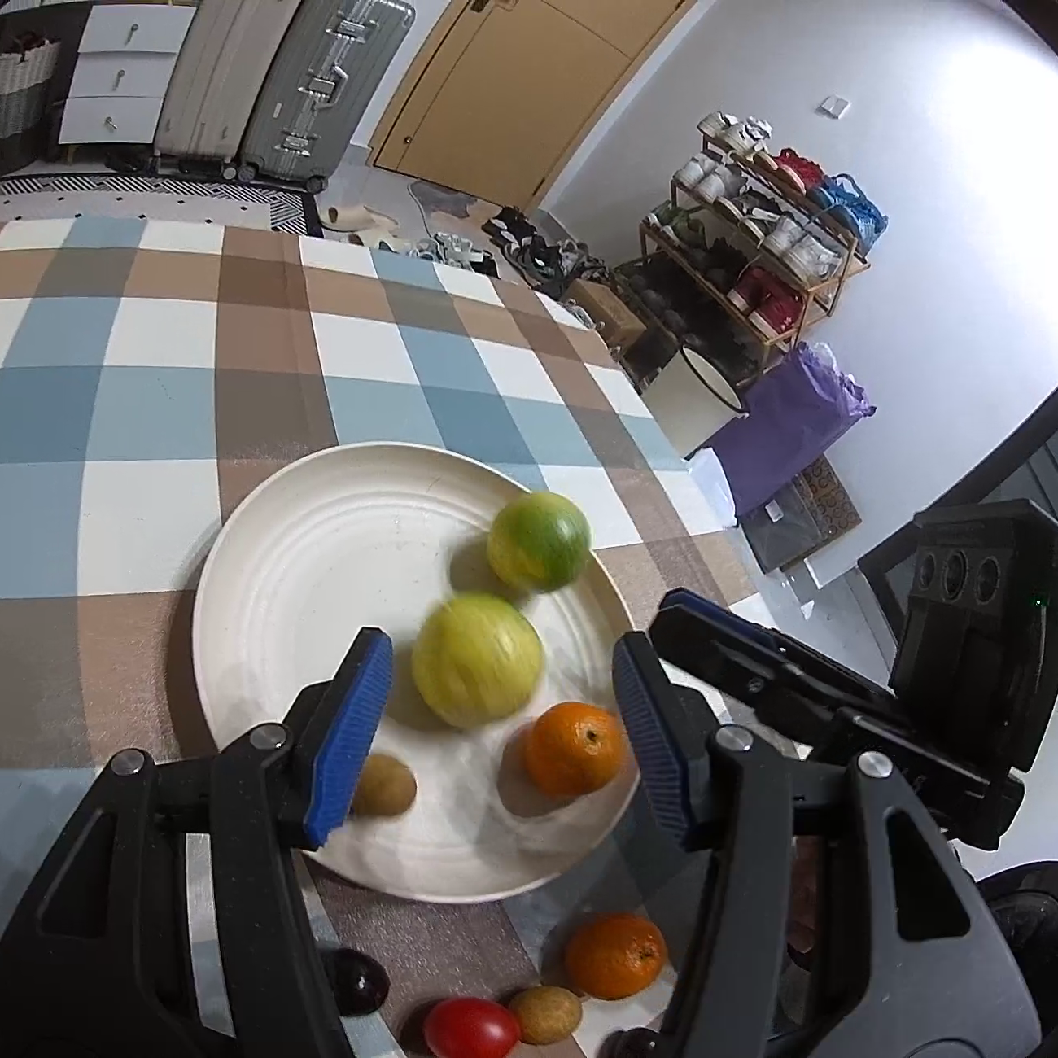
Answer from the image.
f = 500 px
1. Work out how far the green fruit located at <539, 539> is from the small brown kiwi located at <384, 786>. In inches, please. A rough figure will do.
5
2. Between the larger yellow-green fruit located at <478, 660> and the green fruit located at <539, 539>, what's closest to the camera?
larger yellow-green fruit
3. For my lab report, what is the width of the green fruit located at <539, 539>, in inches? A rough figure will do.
2
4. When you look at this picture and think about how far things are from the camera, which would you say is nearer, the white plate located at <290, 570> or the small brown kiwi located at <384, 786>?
small brown kiwi
